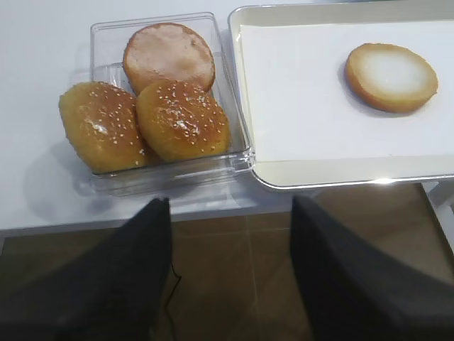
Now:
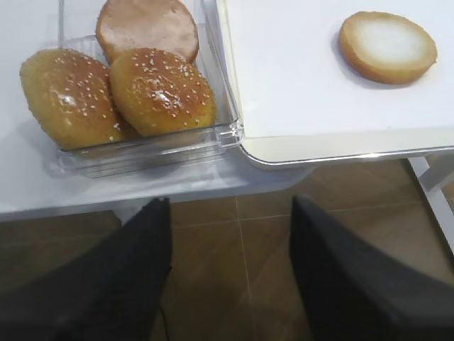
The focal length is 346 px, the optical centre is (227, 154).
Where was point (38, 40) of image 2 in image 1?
[69, 68]
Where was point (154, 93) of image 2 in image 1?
[175, 123]
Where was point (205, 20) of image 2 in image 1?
[221, 51]
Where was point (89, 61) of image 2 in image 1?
[118, 93]
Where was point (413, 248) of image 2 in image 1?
[421, 264]
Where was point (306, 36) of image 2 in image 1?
[314, 66]
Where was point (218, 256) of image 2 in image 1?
[226, 268]
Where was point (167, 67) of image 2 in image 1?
[187, 99]
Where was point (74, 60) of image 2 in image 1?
[105, 93]
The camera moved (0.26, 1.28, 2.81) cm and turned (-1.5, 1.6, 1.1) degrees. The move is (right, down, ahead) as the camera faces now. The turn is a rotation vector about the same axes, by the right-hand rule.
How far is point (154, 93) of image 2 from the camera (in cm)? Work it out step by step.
Same point in image 1: (175, 123)
Lens distortion: small
With the camera's turn undone = (175, 123) rotated by (1.5, -1.6, -1.1) degrees = (164, 115)
Shift in y = 115 - 93 = 22 px
Pixels from centre = 115 - 154 = -39 px
Depth = (focal length * move down - pixels from centre * move ahead) / shift = (346 * 1.28 - (-39) * 2.81) / 22 = (442.88 - (-109.59)) / 22 = 552.47 / 22 = 25.1 cm
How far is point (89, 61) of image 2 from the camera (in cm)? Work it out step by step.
Same point in image 1: (118, 93)
Lens distortion: small
With the camera's turn undone = (118, 93) rotated by (1.5, -1.6, -1.1) degrees = (105, 85)
Shift in y = 85 - 61 = 24 px
Pixels from centre = 85 - 154 = -69 px
Depth = (focal length * move down - pixels from centre * move ahead) / shift = (346 * 1.28 - (-69) * 2.81) / 24 = (442.88 - (-193.89)) / 24 = 636.77 / 24 = 26.5 cm
